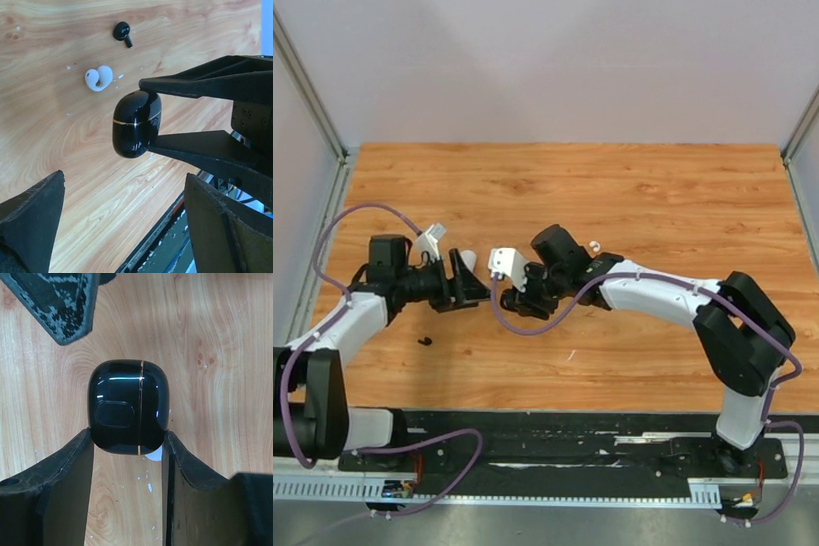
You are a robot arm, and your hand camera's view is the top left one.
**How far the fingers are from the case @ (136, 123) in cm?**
about 4.0 centimeters

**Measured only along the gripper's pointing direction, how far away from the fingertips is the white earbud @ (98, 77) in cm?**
about 12.4 centimeters

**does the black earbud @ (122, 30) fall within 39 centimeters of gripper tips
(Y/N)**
Y

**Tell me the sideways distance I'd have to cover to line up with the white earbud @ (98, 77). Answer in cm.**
left 2.4 centimeters

